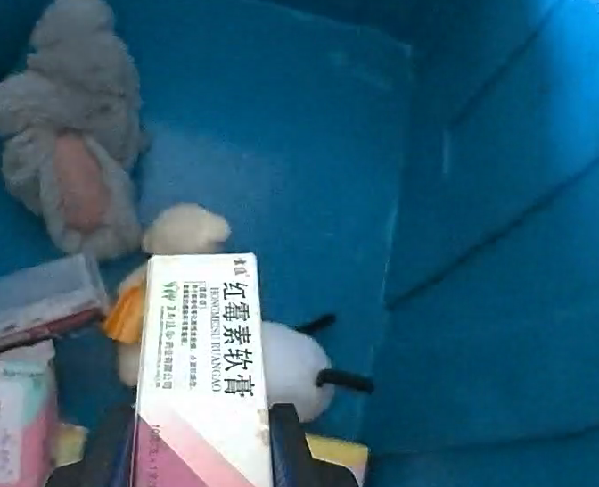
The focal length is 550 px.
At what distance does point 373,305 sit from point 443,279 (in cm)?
7.3

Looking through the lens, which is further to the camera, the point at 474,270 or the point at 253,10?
the point at 253,10

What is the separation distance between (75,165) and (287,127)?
0.505 ft

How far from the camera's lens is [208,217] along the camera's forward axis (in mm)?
313

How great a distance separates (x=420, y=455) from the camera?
0.25 meters

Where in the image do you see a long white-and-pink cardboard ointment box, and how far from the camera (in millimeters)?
[204, 435], 95 millimeters

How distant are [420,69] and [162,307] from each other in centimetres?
35.1

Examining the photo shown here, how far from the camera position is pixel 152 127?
0.36m

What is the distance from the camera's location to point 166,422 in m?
0.10

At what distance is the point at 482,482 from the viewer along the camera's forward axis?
7.61 inches

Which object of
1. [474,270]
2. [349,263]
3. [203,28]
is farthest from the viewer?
[203,28]

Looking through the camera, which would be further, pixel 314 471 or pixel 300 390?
pixel 300 390

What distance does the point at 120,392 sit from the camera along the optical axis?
0.30 meters

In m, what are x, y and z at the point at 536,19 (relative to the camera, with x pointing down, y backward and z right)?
(-0.115, -0.249, 0.126)

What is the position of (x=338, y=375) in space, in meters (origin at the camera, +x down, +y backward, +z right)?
(0.070, -0.288, 0.022)

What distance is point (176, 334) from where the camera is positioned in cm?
11.0

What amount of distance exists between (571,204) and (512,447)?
0.09 metres

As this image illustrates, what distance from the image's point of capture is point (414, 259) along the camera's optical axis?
33.1cm
